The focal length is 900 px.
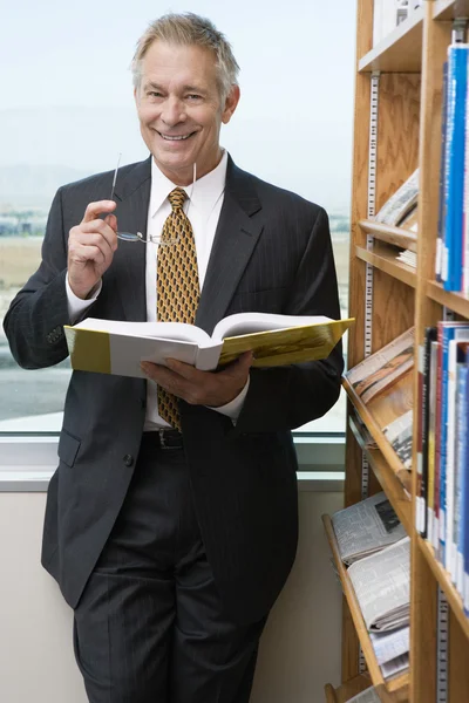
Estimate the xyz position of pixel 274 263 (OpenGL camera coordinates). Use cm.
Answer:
(9, 19, -190)

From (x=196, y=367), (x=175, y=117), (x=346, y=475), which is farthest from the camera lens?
(x=346, y=475)

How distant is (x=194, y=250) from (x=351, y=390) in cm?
48

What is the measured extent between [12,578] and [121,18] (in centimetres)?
150

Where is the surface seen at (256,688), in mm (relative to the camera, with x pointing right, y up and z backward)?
(58, -894, -2387)

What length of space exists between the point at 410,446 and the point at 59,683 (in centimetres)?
135

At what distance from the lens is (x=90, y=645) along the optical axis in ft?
6.26

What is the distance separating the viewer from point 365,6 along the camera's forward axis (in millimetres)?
2018

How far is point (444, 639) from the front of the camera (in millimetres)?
1356

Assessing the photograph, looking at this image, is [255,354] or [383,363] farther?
[383,363]

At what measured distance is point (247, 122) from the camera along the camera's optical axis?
241 cm

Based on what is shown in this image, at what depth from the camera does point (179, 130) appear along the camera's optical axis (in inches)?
71.2

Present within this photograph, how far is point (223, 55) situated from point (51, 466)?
1159mm

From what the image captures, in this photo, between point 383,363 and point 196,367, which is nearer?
point 196,367

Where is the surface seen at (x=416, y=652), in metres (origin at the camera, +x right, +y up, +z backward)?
(0.27, -0.45, -1.34)

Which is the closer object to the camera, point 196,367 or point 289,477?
point 196,367

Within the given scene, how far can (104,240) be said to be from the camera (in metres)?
1.64

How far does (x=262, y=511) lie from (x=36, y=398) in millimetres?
884

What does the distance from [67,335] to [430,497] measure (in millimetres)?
616

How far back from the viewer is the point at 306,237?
1939 millimetres

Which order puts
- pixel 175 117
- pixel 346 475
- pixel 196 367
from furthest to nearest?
pixel 346 475 > pixel 175 117 > pixel 196 367

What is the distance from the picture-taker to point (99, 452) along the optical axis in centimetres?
189

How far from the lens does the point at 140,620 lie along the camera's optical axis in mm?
1882
